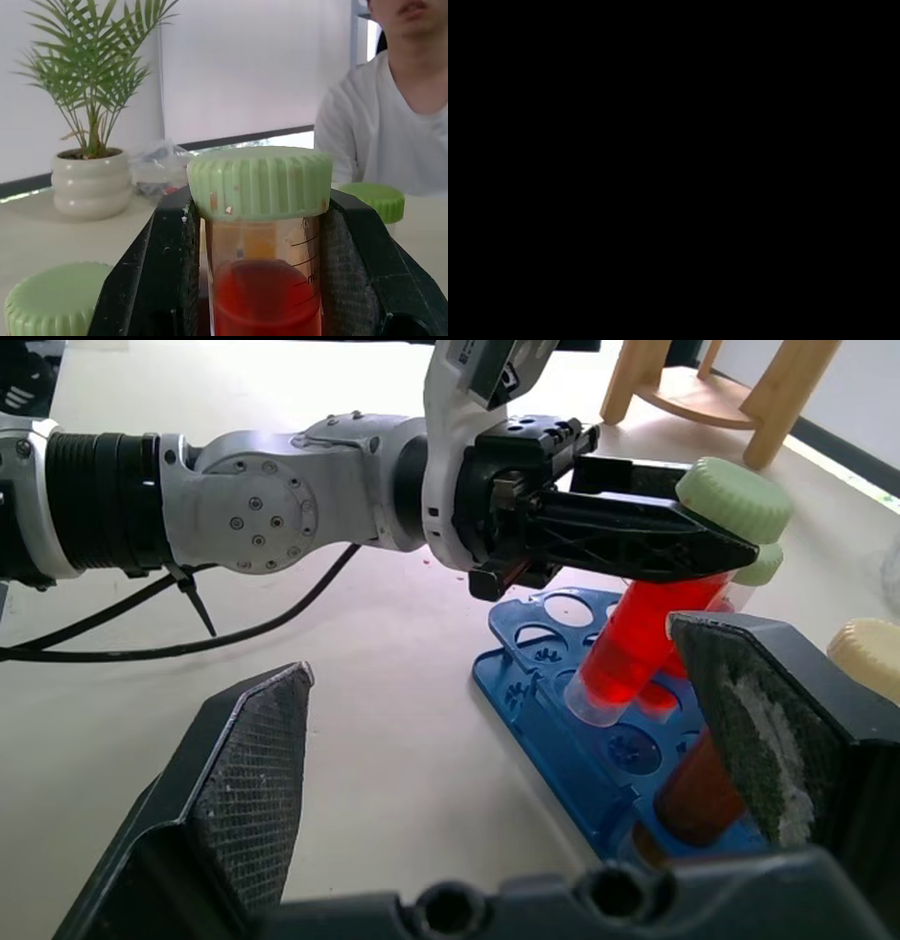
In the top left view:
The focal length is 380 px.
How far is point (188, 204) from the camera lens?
83 millimetres

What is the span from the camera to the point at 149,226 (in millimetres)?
78

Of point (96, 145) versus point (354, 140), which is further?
point (354, 140)

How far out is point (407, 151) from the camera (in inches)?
32.78

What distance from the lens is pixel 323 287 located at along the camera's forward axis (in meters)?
0.087

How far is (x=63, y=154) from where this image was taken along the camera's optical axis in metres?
0.501

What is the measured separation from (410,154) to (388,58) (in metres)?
0.219

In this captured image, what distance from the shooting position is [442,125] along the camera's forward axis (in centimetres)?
77.9

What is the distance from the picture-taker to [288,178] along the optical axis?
0.075 m

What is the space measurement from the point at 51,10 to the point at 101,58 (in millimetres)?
81

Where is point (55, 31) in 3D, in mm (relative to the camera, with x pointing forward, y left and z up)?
(418, 189, 153)

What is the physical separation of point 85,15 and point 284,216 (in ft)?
1.405

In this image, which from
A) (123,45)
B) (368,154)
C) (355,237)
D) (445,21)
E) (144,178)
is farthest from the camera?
(368,154)

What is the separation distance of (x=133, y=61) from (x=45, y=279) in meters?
0.398

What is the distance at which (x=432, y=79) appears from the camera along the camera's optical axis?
0.790 meters

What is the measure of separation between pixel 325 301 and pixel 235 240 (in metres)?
0.026

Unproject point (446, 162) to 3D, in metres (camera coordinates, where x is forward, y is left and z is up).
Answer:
(0.786, -0.461, 0.013)

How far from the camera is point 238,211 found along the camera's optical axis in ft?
0.250

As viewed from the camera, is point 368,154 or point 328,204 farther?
point 368,154

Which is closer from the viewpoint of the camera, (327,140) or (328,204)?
(328,204)

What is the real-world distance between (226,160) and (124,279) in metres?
0.030

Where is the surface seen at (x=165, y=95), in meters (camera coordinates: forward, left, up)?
(1.095, 0.169, 0.210)

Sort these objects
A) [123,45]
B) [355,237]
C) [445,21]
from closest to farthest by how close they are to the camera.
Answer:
1. [355,237]
2. [123,45]
3. [445,21]
